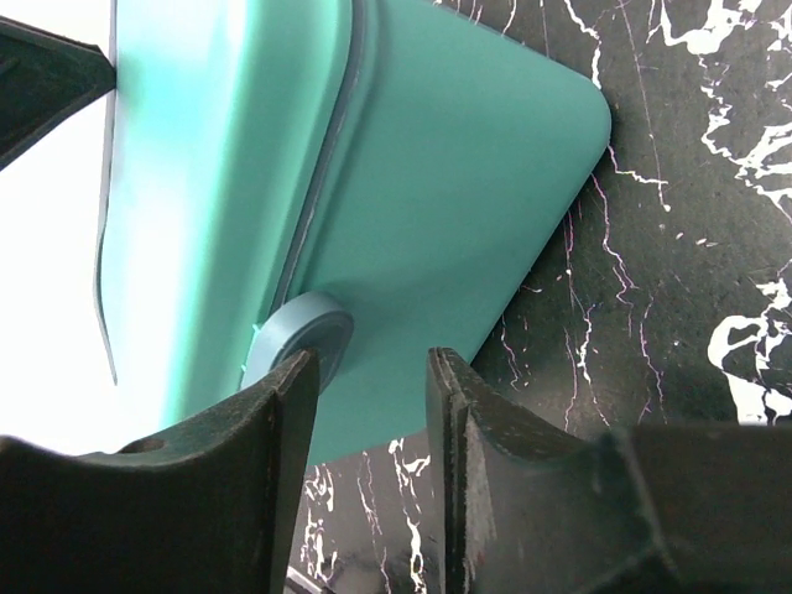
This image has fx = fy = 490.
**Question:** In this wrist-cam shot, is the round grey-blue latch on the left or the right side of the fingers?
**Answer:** left

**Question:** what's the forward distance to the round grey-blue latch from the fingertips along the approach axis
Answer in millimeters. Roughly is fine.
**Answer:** ~8 millimetres

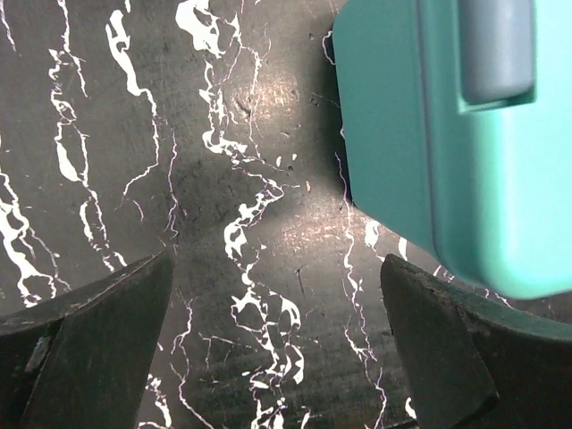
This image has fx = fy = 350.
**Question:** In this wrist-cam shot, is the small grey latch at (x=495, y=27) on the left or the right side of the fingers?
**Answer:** right

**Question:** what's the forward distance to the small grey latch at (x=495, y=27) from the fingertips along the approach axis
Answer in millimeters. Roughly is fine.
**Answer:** ~27 millimetres

